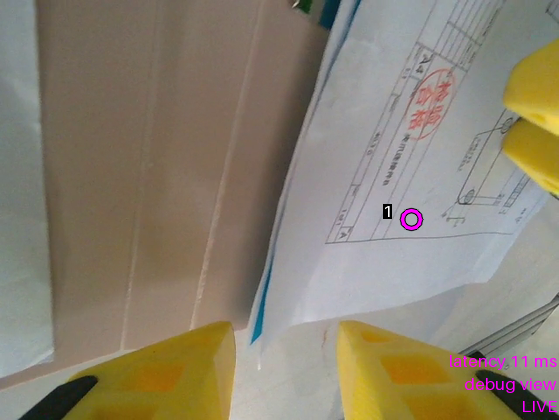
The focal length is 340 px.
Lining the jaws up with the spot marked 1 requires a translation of 57 mm to the right and 2 mm up.
